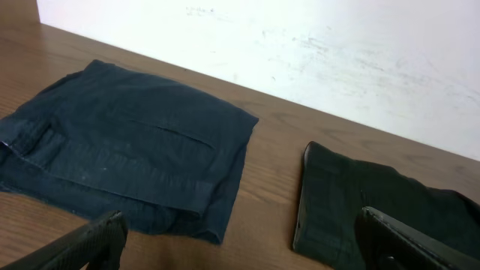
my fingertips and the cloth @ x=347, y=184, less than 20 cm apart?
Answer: Nope
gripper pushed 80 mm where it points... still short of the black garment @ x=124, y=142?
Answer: Yep
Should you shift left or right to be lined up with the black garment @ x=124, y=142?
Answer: left
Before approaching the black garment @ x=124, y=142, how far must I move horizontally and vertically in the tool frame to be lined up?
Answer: Left by 13.1 cm, then down by 5.4 cm
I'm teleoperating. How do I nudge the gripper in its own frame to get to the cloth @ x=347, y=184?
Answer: Right by 15.8 cm, then down by 15.1 cm, then forward by 22.2 cm
